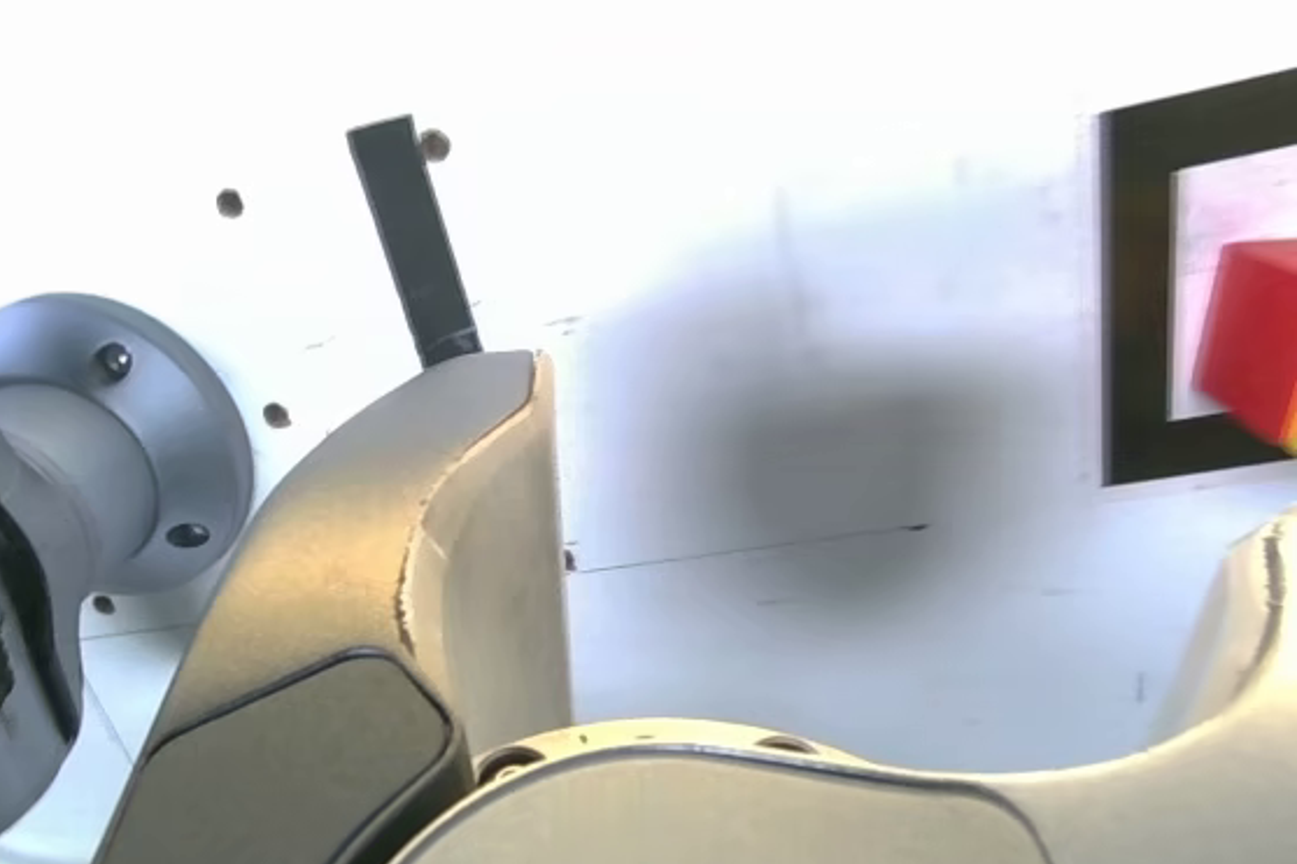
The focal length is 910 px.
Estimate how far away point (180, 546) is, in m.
0.297
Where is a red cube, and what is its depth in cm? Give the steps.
Position in the image: (1251, 329)
Edge pixels: (1246, 243), (1246, 429)
Apparent size = 429 − 243 = 186 px
True size ≈ 4.7 cm
Distance from the camera = focal length × true size ÷ apparent size = 910 × 4.7 ÷ 186 = 23.0 cm
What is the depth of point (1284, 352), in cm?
21.4
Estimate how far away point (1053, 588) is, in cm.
28.2
